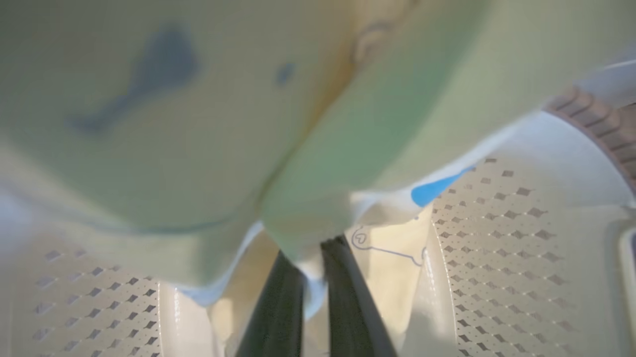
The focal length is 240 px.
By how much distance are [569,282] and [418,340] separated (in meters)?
0.131

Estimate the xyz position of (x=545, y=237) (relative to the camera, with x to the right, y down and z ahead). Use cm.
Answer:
(11.3, 3.3, 11.6)

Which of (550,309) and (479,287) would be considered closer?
(550,309)

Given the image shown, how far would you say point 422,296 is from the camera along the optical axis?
7.95 inches

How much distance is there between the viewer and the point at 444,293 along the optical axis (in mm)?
194

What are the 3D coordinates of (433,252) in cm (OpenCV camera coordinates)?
(9.5, 6.6, 19.9)

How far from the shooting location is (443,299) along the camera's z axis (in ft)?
0.640

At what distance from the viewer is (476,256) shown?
0.528 ft

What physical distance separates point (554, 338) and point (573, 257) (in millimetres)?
48

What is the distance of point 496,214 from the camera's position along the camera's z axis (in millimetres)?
141

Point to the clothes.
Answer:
[199,123]

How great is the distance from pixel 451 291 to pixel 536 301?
0.236ft

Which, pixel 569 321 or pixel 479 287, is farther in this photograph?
pixel 479 287

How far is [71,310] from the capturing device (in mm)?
138

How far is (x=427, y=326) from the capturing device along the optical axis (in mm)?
198

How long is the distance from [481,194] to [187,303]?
236 mm

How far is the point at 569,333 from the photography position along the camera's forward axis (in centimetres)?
10.9

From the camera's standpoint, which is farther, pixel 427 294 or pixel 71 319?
pixel 427 294
